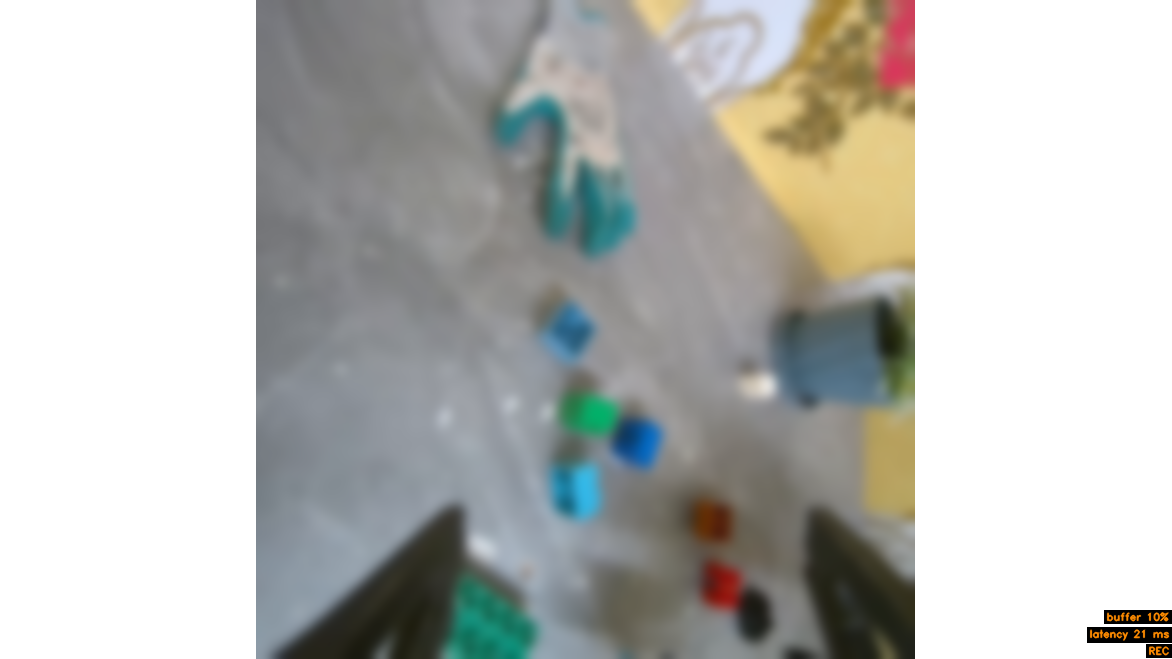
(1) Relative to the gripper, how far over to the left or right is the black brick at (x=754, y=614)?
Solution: right by 12.9 cm
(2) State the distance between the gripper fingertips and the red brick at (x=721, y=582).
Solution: 32.6 cm
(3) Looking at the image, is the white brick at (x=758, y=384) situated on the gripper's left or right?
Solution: right
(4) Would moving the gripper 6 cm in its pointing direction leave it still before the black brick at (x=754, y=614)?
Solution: yes
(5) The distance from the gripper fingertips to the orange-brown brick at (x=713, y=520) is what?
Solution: 30.0 cm
